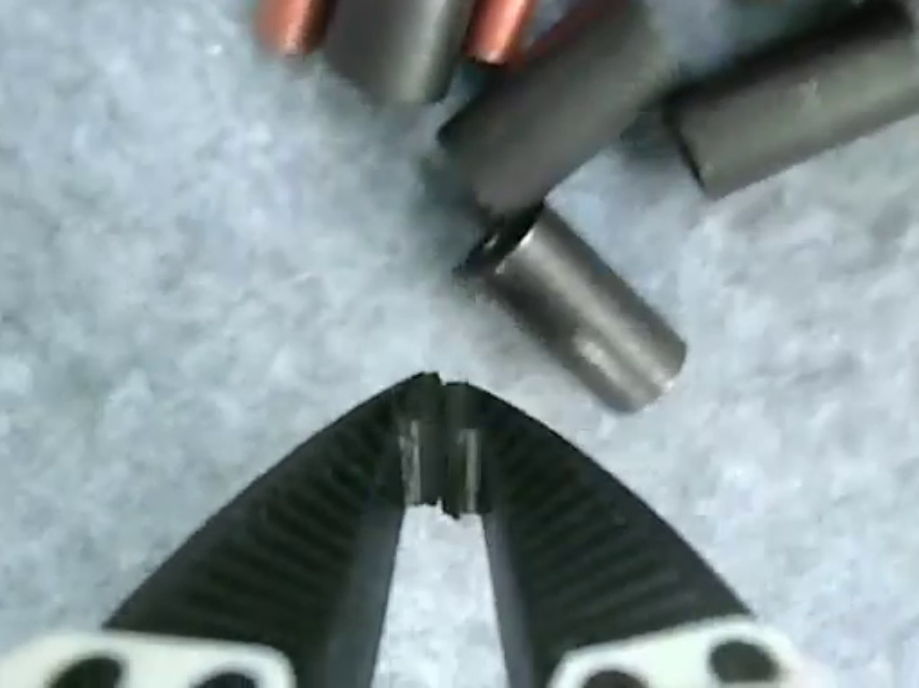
What's the actual width across the grey sleeve?
0.015 m

Actual length of the grey sleeve, please.
0.036 m

The grey sleeve — depth?
0.120 m

